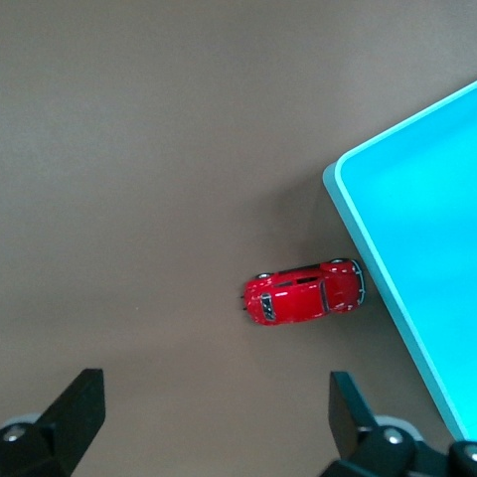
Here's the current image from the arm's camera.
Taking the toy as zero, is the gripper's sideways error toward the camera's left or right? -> left
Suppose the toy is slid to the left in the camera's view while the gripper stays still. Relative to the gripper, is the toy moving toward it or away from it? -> toward it
